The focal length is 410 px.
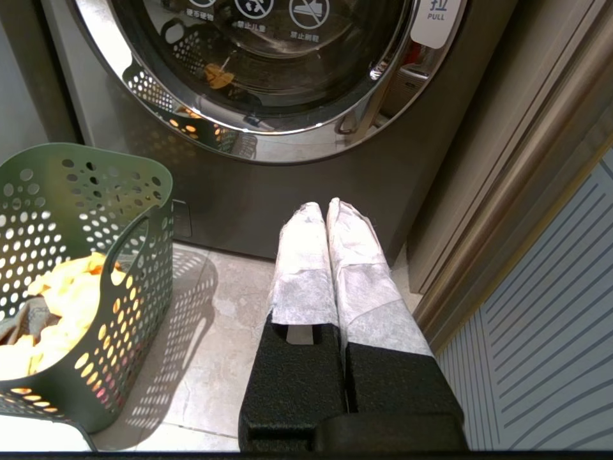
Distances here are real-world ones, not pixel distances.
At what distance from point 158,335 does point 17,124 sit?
483 mm

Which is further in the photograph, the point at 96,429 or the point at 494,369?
the point at 96,429

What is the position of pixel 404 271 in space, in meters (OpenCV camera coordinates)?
(0.220, 0.095, 0.953)

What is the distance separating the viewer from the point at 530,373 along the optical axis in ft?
0.995

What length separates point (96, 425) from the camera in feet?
2.000

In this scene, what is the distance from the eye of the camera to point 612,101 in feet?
0.827

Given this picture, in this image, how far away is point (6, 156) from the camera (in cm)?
81.8

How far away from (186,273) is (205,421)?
30.8 centimetres

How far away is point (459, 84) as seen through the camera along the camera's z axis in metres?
0.594

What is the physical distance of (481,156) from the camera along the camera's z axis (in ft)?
2.191

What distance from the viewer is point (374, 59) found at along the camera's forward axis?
0.577 m

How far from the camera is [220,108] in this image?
659mm

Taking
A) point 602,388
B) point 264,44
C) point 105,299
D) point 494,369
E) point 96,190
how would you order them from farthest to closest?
point 96,190 > point 264,44 > point 105,299 > point 494,369 > point 602,388

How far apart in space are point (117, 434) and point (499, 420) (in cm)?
58.1

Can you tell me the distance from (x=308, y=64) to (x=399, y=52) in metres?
0.127

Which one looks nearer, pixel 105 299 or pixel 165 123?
pixel 105 299

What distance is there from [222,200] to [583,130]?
631 millimetres

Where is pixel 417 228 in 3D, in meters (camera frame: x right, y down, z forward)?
(0.233, -0.004, 0.891)

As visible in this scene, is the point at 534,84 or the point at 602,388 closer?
the point at 602,388

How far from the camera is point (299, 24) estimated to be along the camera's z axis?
556 millimetres

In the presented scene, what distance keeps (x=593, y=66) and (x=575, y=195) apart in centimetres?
9.3

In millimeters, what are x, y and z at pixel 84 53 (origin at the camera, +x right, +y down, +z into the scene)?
(-348, -275, 631)

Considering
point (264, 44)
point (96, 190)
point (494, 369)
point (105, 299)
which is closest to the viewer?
point (494, 369)
